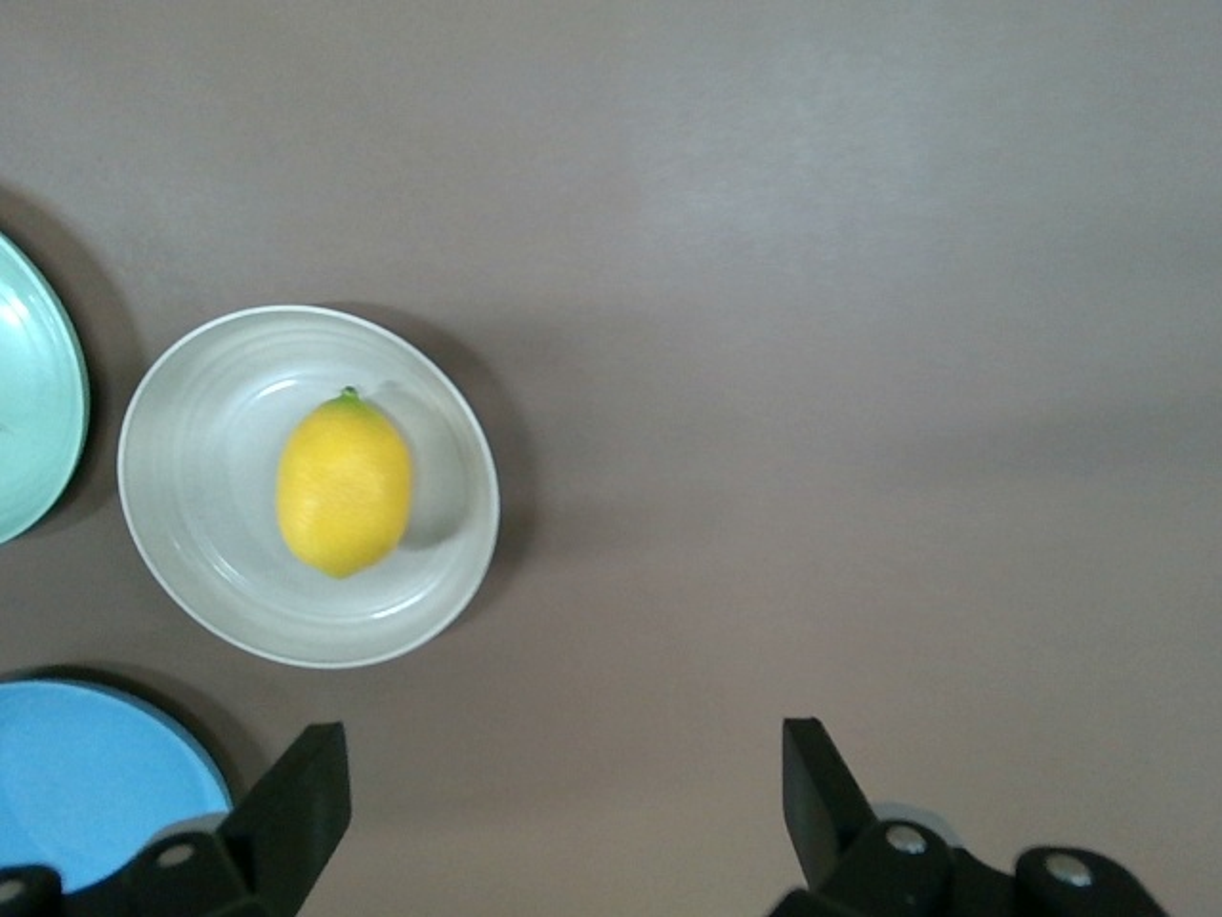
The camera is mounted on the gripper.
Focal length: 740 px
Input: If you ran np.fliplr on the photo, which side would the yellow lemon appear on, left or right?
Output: right
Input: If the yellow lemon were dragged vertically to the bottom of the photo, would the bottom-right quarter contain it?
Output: no
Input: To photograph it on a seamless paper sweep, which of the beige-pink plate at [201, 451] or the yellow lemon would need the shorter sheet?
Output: the yellow lemon
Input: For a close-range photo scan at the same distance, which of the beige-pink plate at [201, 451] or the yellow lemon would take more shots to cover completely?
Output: the beige-pink plate
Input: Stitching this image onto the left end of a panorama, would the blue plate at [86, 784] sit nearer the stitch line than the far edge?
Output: no
